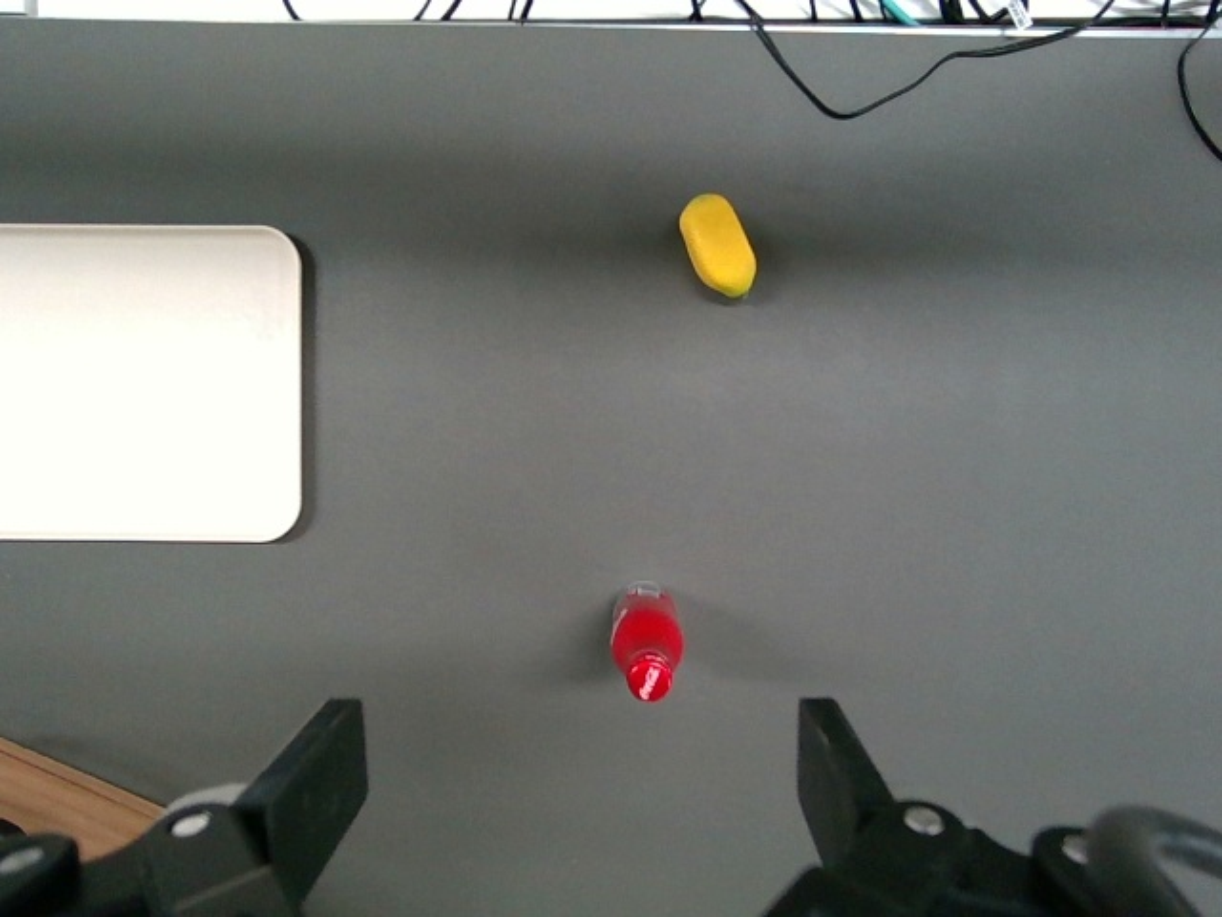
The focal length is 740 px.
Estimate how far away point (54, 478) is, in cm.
62.5
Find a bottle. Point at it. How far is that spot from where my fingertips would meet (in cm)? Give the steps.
Where the fingertips would meet: at (573, 712), depth ~ 15.5 cm
Bottle: at (646, 639), depth ~ 47.8 cm
Ahead = object depth - fingertip depth = 47.8 - 15.5 = 32.3 cm
Right of the fingertips ~ 2.7 cm
Down from the fingertips ~ 6.3 cm
Total distance = sqrt(ahead**2 + right**2 + down**2) = sqrt(32.3**2 + 2.7**2 + 6.3**2) = 33.0 cm
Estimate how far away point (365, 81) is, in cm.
62.1
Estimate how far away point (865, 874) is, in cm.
8.5
